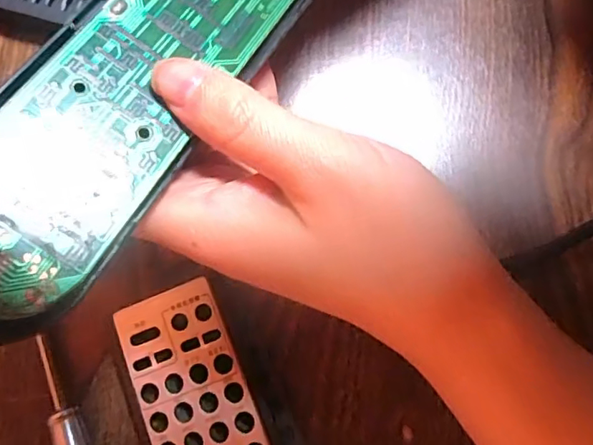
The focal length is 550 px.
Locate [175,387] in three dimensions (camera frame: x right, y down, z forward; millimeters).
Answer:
(-46, 60, 207)

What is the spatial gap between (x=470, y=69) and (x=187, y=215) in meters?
0.176

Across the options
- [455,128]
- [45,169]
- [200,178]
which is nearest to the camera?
[45,169]

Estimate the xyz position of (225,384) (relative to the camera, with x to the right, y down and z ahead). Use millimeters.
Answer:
(-27, 58, 206)

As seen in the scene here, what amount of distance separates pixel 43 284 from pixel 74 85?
0.167 feet

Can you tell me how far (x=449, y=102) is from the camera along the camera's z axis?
0.839ft

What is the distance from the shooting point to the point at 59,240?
12.2 centimetres

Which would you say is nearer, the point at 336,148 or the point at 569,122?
the point at 336,148

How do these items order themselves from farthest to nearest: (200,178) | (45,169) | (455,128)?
1. (455,128)
2. (200,178)
3. (45,169)

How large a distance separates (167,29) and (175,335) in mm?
115

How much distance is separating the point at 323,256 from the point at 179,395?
0.334 ft

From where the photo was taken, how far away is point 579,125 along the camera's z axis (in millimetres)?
258

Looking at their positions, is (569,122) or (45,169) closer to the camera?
(45,169)

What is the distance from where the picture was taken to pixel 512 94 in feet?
0.847

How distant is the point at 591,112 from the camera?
0.851 feet

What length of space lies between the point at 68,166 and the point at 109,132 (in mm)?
14

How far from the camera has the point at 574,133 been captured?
258 millimetres

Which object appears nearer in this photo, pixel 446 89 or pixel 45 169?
pixel 45 169

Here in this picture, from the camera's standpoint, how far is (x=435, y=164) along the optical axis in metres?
0.250

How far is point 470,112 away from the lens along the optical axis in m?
0.256

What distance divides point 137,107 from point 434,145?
153 mm

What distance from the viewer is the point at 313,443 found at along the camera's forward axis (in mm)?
215

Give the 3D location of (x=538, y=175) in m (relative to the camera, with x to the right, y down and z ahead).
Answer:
(0.104, -0.022, 0.253)
